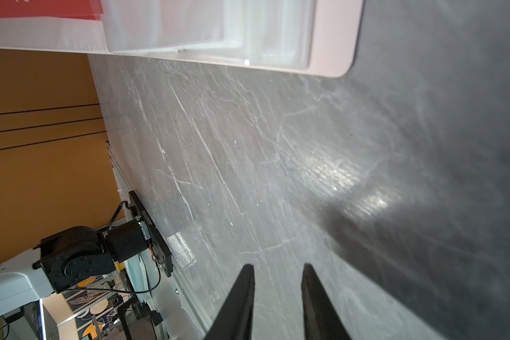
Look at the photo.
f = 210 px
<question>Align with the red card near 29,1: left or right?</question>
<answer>left</answer>
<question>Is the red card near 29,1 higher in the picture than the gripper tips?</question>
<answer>yes</answer>
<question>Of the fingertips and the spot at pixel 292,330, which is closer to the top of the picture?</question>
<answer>the fingertips</answer>
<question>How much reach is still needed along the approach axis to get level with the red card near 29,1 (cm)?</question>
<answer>18.8 cm</answer>
